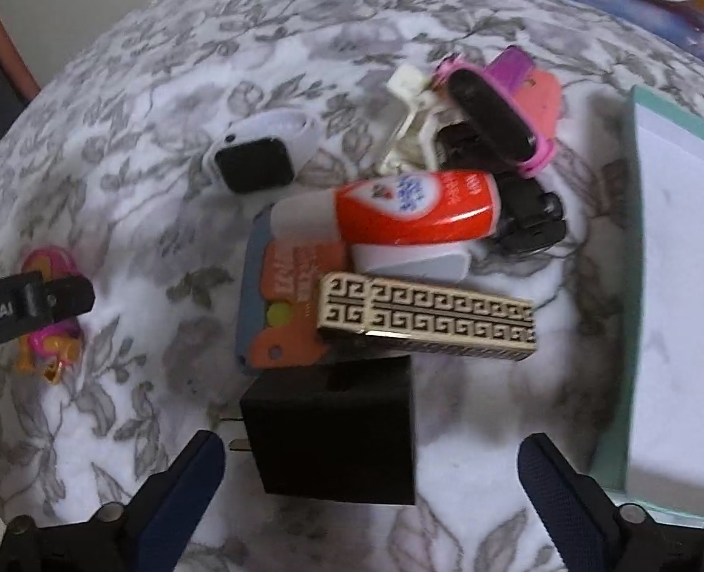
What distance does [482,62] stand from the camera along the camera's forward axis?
0.22 meters

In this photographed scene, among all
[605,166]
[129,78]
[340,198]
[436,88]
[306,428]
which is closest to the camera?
[306,428]

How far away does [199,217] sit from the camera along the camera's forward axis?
7.26 inches

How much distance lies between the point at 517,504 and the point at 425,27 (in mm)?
312

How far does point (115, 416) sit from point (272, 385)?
99 millimetres

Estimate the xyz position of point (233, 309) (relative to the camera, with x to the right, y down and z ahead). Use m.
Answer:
(-0.051, 0.009, 0.157)

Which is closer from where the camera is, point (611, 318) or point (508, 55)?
point (611, 318)

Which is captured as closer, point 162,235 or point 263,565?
point 263,565

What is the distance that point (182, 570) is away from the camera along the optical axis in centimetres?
10.9

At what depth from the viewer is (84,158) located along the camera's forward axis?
9.51 inches

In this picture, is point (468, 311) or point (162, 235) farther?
point (162, 235)

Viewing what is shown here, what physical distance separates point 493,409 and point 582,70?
25.7 centimetres

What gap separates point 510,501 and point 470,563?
0.089ft

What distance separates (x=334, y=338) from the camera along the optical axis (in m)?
0.12

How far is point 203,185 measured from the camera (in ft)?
0.64

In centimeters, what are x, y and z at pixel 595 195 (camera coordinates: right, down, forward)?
(12.3, -5.0, 15.9)

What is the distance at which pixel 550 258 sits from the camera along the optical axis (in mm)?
148

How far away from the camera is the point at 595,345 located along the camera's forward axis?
128mm

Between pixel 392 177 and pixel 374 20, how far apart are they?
20.7 centimetres

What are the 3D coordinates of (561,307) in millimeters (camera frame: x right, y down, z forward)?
(86, 7, 137)

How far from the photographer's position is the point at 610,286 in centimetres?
13.8

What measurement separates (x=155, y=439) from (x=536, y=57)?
0.33 metres

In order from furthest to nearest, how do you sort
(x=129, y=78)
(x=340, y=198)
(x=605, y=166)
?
(x=129, y=78), (x=605, y=166), (x=340, y=198)
